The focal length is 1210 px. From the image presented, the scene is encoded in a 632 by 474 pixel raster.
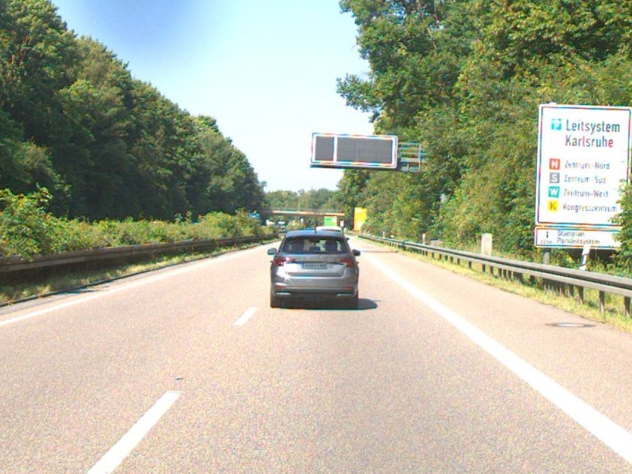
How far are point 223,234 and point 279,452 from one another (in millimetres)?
71301

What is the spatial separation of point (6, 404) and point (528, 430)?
4.37m

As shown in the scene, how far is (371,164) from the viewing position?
258 ft

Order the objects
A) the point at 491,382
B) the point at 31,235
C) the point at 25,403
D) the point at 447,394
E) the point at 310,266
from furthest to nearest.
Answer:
the point at 31,235, the point at 310,266, the point at 491,382, the point at 447,394, the point at 25,403

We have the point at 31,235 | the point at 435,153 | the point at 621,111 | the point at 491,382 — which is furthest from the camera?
the point at 435,153

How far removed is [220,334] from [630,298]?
323 inches

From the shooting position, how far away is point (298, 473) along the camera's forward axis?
296 inches

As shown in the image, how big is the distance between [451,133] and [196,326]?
171ft

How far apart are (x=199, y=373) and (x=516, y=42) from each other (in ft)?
150

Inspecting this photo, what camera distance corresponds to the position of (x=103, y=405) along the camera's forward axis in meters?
10.2

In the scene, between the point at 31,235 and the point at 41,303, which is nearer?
the point at 41,303

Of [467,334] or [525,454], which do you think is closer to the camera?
[525,454]

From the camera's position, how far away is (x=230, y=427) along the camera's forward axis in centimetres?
918

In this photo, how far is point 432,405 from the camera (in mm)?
10483

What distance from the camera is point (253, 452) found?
8203mm

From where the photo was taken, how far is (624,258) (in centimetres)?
3082

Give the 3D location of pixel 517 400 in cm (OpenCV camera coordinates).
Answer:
(181, 140, 1082)

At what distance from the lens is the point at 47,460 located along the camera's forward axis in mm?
7876

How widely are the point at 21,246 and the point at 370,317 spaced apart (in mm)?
9433

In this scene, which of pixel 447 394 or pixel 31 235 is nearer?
pixel 447 394

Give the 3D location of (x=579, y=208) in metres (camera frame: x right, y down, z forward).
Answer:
(6.88, -0.71, 31.32)

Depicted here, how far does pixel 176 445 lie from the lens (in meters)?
8.43

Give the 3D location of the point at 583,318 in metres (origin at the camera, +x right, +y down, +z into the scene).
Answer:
(4.57, 1.33, 20.51)
